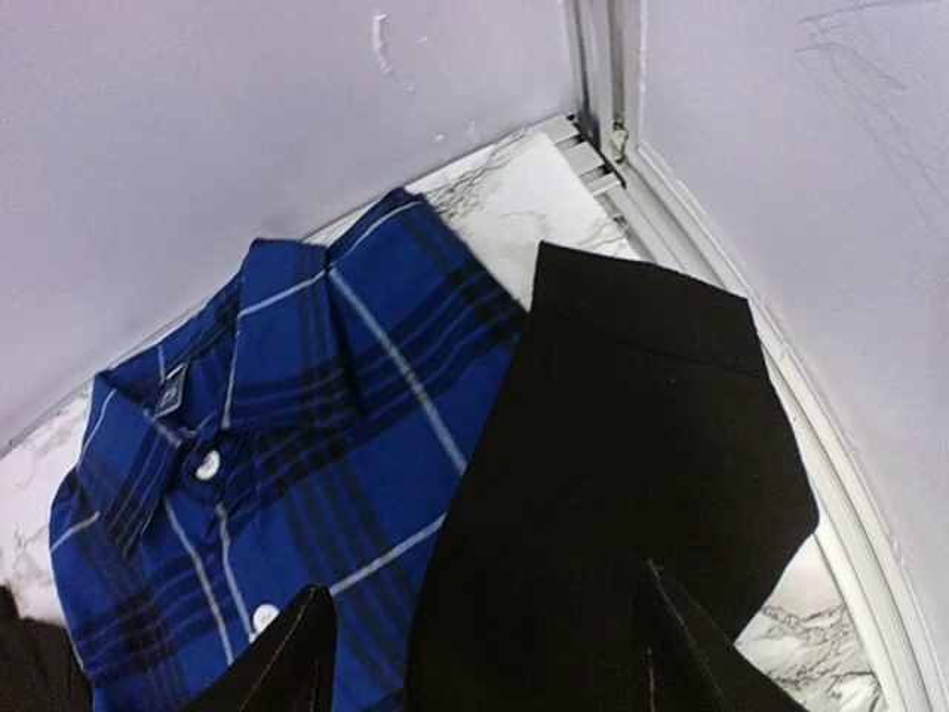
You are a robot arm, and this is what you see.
**To centre the plaid shirt at [282, 448] in the photo, should the plaid shirt at [282, 448] be slid left or right, as seen from the camera?
(A) right
(B) left**
A

**If an object sitting exactly at the photo's centre swapped places with the collar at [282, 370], which way would the collar move, left or right?
(A) right
(B) left**
A

